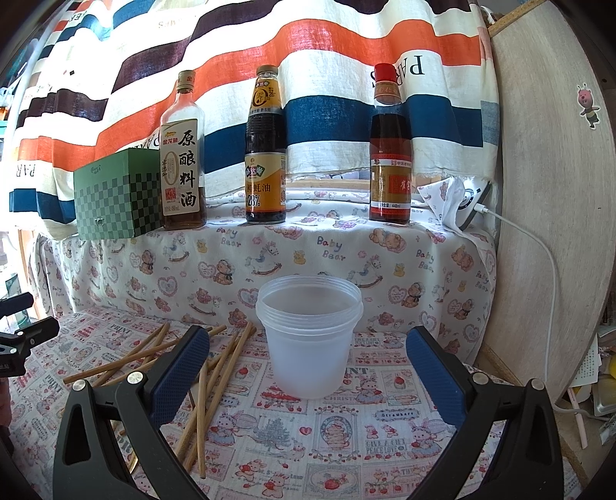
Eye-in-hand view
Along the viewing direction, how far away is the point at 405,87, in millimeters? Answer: 257 millimeters
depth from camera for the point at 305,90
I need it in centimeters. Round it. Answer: 25 centimeters
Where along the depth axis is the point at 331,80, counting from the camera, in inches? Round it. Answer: 10 inches
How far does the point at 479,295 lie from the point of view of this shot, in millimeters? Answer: 295 millimeters
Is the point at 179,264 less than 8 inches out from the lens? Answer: no
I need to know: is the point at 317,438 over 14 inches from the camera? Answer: no
